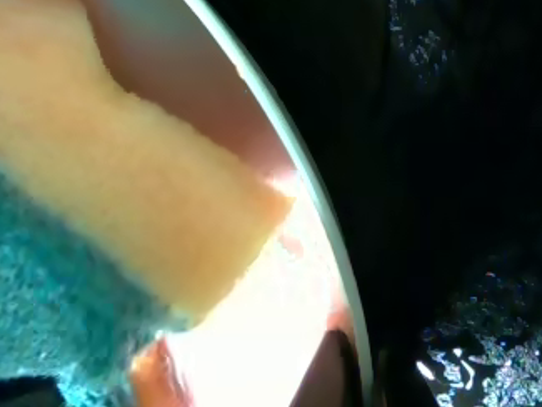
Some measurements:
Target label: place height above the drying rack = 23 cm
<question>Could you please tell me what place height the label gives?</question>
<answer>The label gives a place height of 23 cm above the drying rack.</answer>
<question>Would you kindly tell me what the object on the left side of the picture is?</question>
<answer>It is a sponge with a yellow side and a teal scouring side.</answer>
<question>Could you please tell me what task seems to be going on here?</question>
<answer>It looks like a dish is being washed or wiped with a sponge.</answer>
<question>Let me know the depth of the sponge at (39, 194).</question>
<answer>7.7 centimetres</answer>
<question>Depth of pixel (532, 214) from the viewer?</question>
<answer>8.0 centimetres</answer>
<question>Let me check the distance from pixel (532, 214) to the sponge at (39, 194).</question>
<answer>7.1 centimetres</answer>
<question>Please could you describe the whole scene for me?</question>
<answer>A two-toned sponge is up close against the inside of a pale, round-rimmed dish, which has a very bright patch of light on it. Beyond the rim, the right side is mostly black, with some shiny, bubbly-looking patches.</answer>
<question>So how far is pixel (442, 24) from pixel (361, 392)?</question>
<answer>5.7 centimetres</answer>
